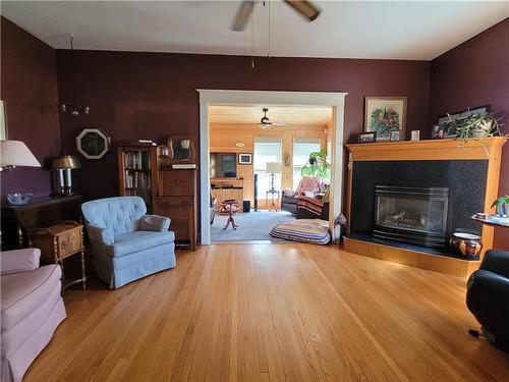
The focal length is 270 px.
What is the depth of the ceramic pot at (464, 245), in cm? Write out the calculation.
Endpoints: (450, 244), (482, 244)
Physical span ≈ 34.5 cm
Span in the image = 482 − 450 = 32 px
Distance = focal length × physical span / span in the image = 270 × 34.5 / 32 = 291.1 cm
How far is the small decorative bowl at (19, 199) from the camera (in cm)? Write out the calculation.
Endpoints: (6, 198), (32, 198)
Physical span ≈ 26.2 cm
Span in the image = 32 − 6 = 26 px
Distance = focal length × physical span / span in the image = 270 × 26.2 / 26 = 272.1 cm
